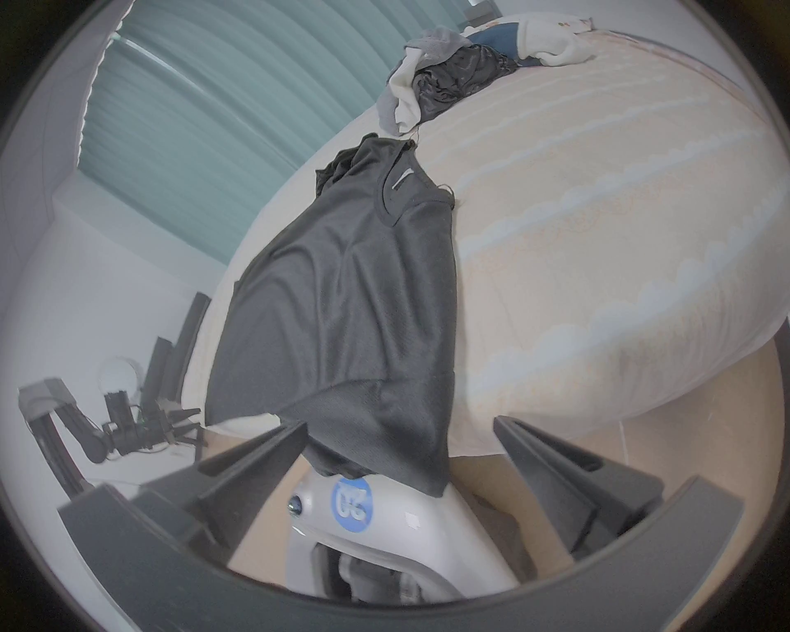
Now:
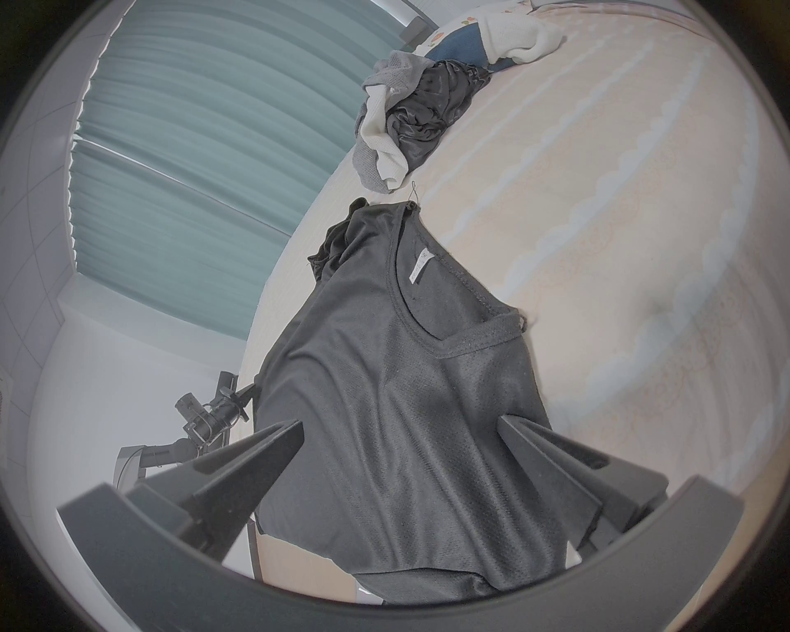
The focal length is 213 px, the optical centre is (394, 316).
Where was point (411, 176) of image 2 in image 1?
[420, 125]
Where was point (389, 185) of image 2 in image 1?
[400, 129]
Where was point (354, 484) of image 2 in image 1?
[304, 331]
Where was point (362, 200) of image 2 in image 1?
[374, 134]
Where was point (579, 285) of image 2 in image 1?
[499, 187]
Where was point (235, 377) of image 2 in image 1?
[209, 298]
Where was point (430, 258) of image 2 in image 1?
[410, 173]
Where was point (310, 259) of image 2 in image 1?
[317, 172]
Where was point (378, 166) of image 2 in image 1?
[396, 111]
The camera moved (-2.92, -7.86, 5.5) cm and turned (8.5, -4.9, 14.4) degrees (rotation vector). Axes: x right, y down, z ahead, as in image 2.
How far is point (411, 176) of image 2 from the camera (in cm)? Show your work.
In image 1: (420, 125)
Lens distortion: too large to triangulate
Depth ≈ 27.3 cm
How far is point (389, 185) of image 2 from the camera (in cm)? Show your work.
In image 1: (400, 129)
Lens distortion: too large to triangulate
Depth ≈ 28.5 cm
